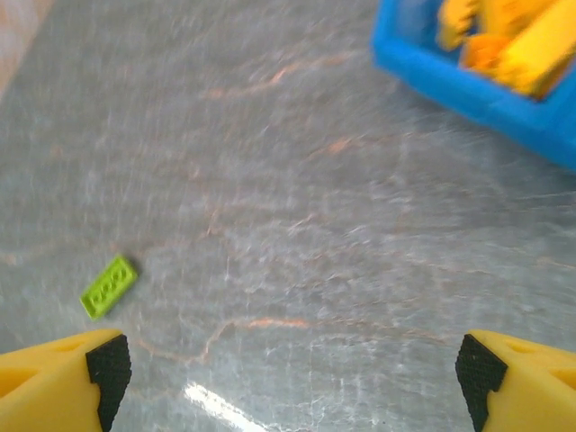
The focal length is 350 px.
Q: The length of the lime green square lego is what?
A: It's about 6.8 centimeters long.
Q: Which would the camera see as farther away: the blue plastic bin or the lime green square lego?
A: The lime green square lego is deeper.
